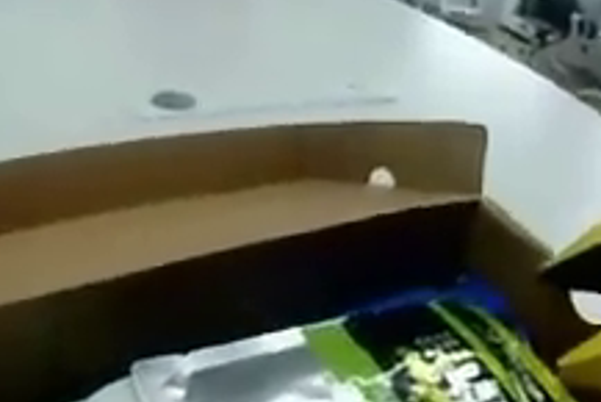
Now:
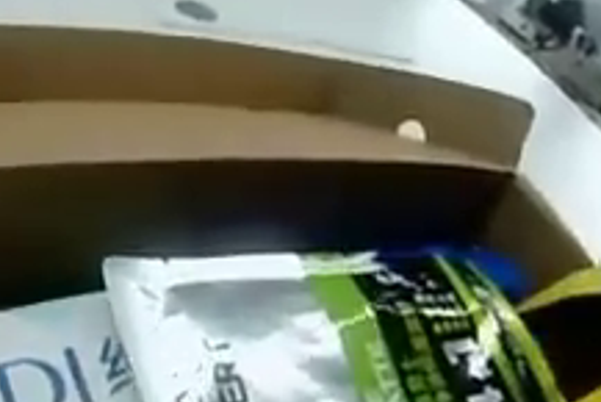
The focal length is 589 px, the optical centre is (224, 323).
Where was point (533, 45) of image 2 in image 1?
[535, 44]
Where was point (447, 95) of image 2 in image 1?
[406, 136]
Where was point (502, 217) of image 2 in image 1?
[478, 246]
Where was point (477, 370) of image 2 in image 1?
moved
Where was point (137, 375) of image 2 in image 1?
out of view
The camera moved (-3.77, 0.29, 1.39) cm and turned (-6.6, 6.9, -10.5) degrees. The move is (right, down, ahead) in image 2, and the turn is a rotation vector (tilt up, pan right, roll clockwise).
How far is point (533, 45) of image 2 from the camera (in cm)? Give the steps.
Same point in image 1: (535, 44)
Lens distortion: too large to triangulate
Estimated depth ≈ 371.0 cm
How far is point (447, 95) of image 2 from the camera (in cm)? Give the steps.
Same point in image 1: (406, 136)
Lens distortion: too large to triangulate
Estimated depth ≈ 29.1 cm
